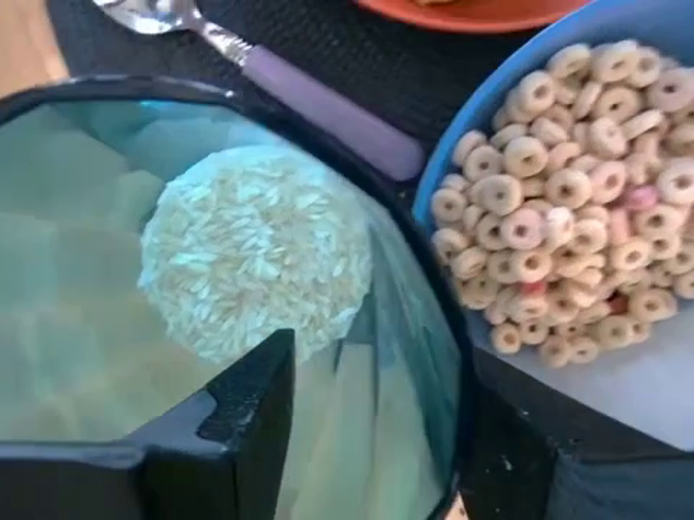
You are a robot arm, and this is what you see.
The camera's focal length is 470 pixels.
Q: How far back from the spot at pixel (269, 438) is the spot at pixel (499, 80) along the optical axis? In inches, please. Number only.
A: 2.5
Q: does the spot at pixel (660, 64) sit further than 5 inches away from the lens
Return a boolean.
A: True
Q: Please report the distance between the lens and the spot at pixel (612, 280). In inches, please. Number only.
A: 7.4
Q: Find the distance between the spot at pixel (613, 114) and the camera. In inches, please. Number only.
A: 6.8
Q: i need the depth for the spot at pixel (667, 197)
In inches, please. Number only.
A: 6.6
Q: So how far away from us is the spot at pixel (516, 428) in this picture? In inches, please. Number only.
A: 2.7
